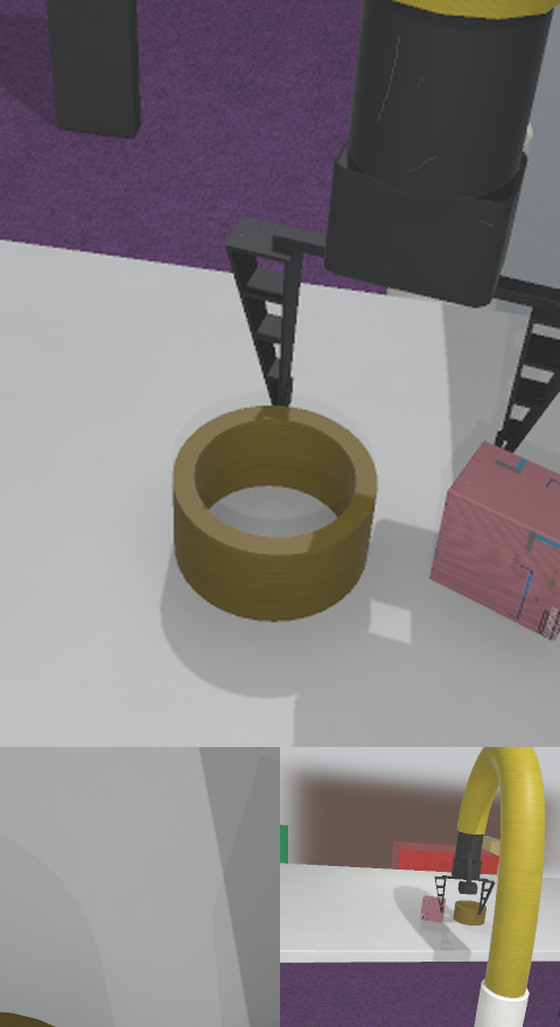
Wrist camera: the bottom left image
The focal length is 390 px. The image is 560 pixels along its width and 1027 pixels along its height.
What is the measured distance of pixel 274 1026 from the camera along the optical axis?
12.4 centimetres

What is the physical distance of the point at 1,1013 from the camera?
0.12 meters

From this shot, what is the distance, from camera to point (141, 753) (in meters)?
0.11

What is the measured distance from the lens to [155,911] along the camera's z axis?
0.383ft
